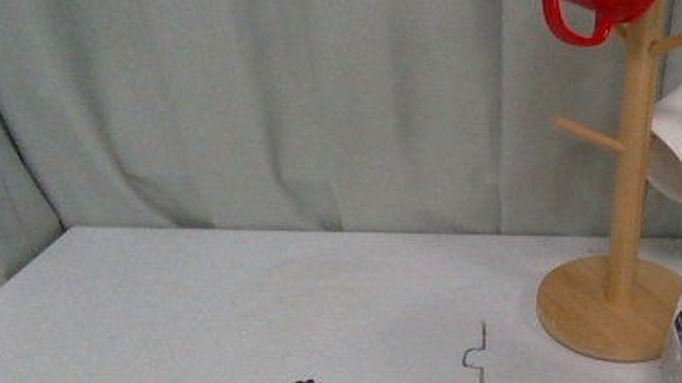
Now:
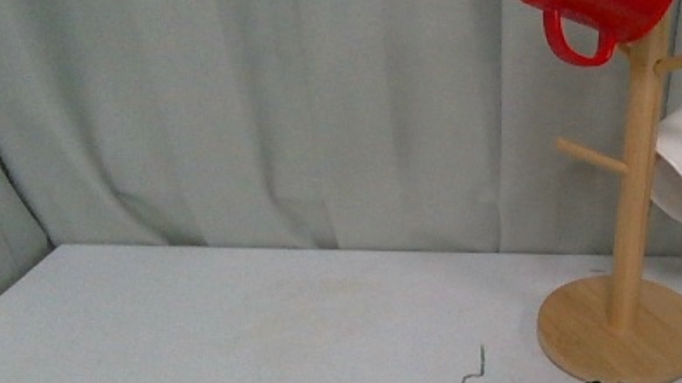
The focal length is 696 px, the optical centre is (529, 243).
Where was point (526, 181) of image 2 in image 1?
[526, 163]
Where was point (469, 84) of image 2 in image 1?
[470, 67]
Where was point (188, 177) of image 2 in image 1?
[197, 160]
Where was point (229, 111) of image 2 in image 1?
[238, 95]
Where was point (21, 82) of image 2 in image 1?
[36, 66]
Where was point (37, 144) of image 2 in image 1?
[50, 128]
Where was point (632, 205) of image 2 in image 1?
[628, 183]
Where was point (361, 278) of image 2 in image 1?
[366, 258]
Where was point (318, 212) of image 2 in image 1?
[323, 194]
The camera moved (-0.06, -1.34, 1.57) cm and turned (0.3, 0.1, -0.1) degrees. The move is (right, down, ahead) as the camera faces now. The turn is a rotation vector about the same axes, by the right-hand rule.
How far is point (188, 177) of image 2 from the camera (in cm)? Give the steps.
Match in image 1: (197, 160)
Lens distortion: small
Corrected for the turn = (197, 160) rotated by (-0.3, -0.1, 0.1) degrees = (196, 163)
Parallax in y = 163 − 177 = -14 px
Pixels from centre = 163 − 243 = -80 px
Depth = (focal length × move down − pixels from centre × move ahead) ÷ parallax = (696 × (-1.34) − (-80) × 1.57) ÷ (-14) = (-932.64 − (-125.6)) ÷ (-14) = -807.04 ÷ (-14) = 57.6 cm
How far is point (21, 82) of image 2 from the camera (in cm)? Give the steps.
Match in image 1: (36, 66)
Lens distortion: too large to triangulate
Depth ≈ 51.4 cm
